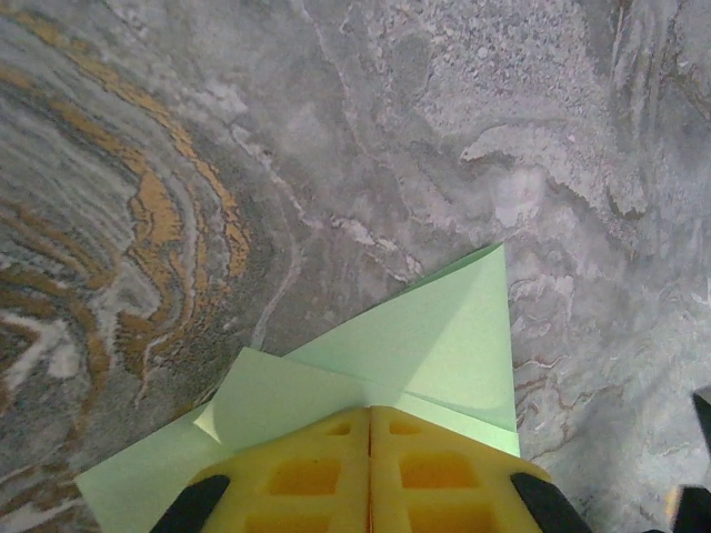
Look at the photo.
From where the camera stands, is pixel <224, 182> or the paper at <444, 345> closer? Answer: Pretty sure it's pixel <224, 182>.
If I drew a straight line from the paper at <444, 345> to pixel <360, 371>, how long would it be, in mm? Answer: About 26 mm.
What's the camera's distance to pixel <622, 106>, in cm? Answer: Maybe 15 cm.
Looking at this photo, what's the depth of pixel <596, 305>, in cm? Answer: It's 16 cm away.
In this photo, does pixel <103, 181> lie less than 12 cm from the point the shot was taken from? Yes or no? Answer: Yes
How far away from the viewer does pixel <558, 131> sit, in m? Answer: 0.13 m or so.
